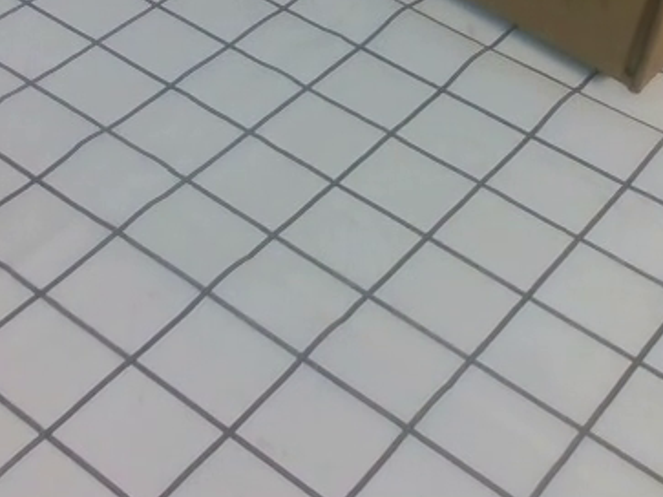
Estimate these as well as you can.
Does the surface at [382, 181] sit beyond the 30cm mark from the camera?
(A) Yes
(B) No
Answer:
A
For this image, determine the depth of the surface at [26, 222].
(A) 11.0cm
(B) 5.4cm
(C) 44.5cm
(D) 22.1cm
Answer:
C
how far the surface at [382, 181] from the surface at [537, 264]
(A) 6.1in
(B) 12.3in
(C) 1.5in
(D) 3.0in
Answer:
D
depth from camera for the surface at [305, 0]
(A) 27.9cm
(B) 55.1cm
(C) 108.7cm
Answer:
B
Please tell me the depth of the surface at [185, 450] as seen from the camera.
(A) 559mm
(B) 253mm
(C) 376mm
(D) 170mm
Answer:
C
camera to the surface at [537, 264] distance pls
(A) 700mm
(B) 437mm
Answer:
B
